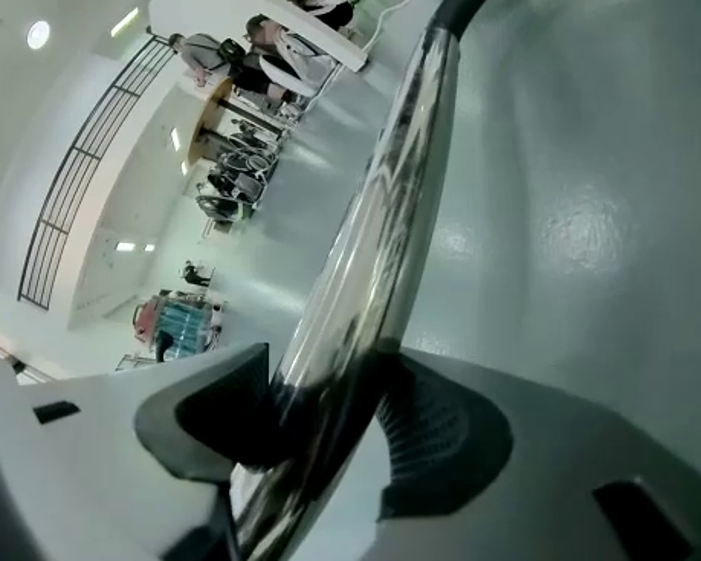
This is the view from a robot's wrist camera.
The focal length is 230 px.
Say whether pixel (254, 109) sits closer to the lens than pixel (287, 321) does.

no

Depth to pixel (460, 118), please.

219 millimetres

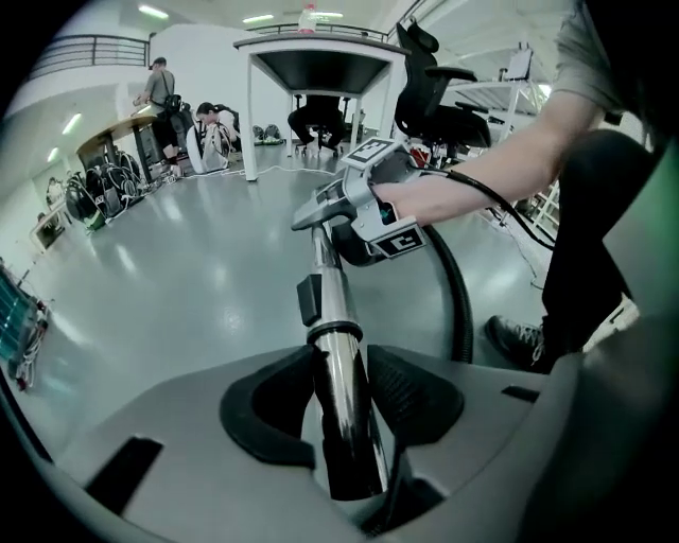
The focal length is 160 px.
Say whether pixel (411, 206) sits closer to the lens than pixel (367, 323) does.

yes

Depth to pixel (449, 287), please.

374 millimetres

